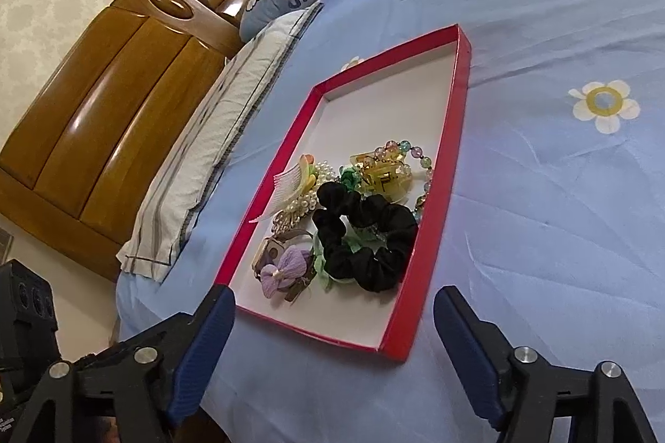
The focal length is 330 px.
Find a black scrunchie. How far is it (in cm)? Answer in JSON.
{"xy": [378, 270], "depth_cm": 18.5}
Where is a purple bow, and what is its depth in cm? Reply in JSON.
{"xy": [277, 277], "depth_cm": 24.7}
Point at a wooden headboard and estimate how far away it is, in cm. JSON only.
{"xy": [75, 169], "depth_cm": 72.8}
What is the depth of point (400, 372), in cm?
15.6
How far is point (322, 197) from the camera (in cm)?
21.8
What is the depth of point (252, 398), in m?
0.219
